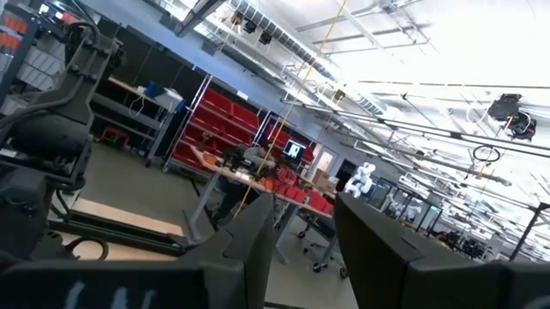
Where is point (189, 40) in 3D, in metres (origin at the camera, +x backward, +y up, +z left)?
(-4.728, 1.985, 1.499)

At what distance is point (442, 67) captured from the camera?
11.430 feet

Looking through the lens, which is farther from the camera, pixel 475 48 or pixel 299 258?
pixel 299 258

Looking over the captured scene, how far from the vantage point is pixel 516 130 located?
3.483 metres

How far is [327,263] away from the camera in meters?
3.911

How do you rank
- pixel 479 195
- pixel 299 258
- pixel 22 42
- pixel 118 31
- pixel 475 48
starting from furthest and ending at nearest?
pixel 479 195 > pixel 118 31 > pixel 299 258 > pixel 475 48 > pixel 22 42

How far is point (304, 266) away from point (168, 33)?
4243 mm

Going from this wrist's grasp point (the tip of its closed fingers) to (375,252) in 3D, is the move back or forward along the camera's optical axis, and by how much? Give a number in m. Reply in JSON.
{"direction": "back", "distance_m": 0.040}

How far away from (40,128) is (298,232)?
4.725 m

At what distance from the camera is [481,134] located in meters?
4.051

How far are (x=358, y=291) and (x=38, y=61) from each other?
9.325 feet

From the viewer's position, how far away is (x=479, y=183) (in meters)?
4.716

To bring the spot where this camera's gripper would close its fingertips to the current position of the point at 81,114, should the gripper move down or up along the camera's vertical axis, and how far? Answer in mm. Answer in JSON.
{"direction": "up", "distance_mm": 71}

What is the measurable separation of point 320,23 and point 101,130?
3597mm

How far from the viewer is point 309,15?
3.806 m

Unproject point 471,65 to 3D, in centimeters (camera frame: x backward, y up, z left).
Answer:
(-319.0, 105.7, -226.6)

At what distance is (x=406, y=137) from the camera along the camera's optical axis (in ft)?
17.174

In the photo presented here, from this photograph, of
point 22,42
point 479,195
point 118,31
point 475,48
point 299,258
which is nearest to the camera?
point 22,42

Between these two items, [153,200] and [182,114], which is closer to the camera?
[153,200]

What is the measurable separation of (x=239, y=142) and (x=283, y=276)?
2.384m

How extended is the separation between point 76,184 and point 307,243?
4480 mm

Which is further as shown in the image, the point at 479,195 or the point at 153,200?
the point at 479,195

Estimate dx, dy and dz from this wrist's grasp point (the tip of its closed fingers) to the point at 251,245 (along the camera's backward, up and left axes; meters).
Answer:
(0.045, -0.002, 0.016)

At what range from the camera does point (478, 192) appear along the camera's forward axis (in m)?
4.728

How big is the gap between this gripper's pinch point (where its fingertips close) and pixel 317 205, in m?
3.313

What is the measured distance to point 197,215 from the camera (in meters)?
3.022

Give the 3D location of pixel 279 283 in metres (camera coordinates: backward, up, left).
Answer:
(-2.814, -1.301, -0.030)
